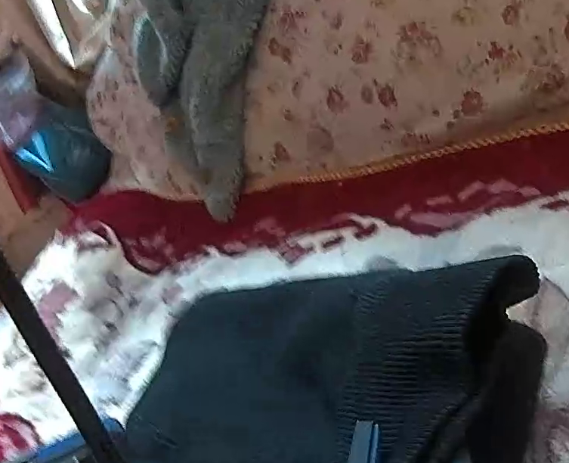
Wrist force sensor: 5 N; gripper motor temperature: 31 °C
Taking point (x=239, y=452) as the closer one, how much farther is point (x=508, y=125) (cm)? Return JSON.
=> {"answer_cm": 19.9}
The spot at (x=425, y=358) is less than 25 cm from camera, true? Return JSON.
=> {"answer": true}
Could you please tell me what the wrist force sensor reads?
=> The wrist force sensor reads 5 N.
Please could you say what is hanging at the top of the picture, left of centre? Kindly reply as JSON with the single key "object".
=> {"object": "fuzzy grey fabric item"}
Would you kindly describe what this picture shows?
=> A dark ribbed piece of fabric lies in front of patterned cloth with a red band, with a fuzzy grey item hanging over a flowered surface behind it.
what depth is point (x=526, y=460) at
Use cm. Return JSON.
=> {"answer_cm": 14.1}
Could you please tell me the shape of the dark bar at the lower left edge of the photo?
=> Long, thin and straight
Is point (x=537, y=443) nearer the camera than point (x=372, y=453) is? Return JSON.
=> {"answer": false}
